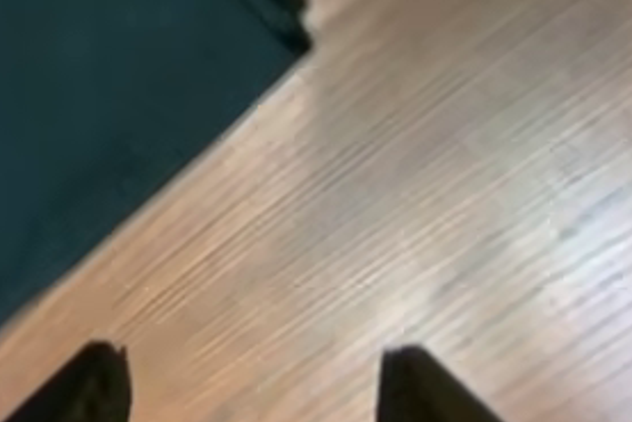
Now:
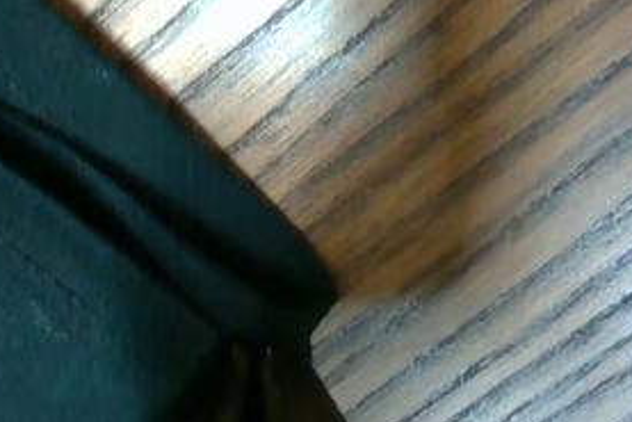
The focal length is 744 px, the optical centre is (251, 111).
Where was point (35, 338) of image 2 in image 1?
[149, 32]
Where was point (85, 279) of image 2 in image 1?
out of view
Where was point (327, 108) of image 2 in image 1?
out of view
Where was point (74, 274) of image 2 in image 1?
out of view
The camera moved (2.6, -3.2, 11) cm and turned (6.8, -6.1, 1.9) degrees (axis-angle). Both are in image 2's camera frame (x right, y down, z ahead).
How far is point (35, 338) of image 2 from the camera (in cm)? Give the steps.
Match in image 1: (149, 32)
Lens distortion: small
Without the rotation = (149, 32) rotated by (-6.8, 6.1, -1.9) degrees = (228, 123)
Parallax in y = 123 - 338 = -215 px
Pixels from centre = 123 - 111 = 12 px
Depth = (focal length * move down - pixels from centre * move ahead) / parallax = (744 * (-3.2) - 12 * 11) / (-215) = (-2380.8 - 132) / (-215) = -2512.8 / (-215) = 11.7 cm
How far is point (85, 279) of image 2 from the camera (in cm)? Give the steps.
Match in image 1: out of view, so can't triangulate
Depth ~ 10.9 cm
